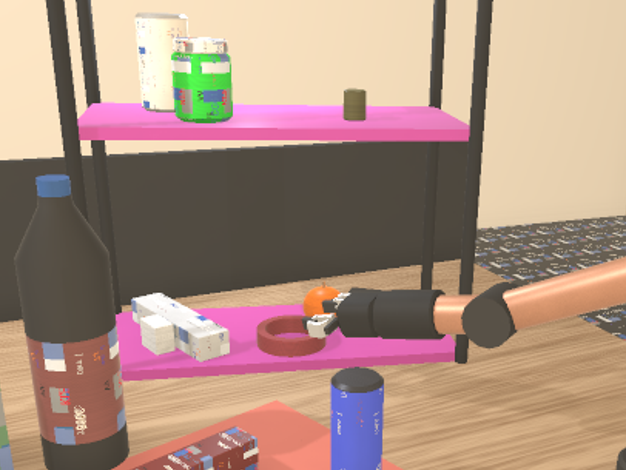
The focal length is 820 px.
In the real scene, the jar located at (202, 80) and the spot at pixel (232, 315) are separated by 39.9 centimetres, point to point.
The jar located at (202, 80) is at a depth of 104.2 centimetres.
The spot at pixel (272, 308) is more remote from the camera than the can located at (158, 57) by 19.9 centimetres.
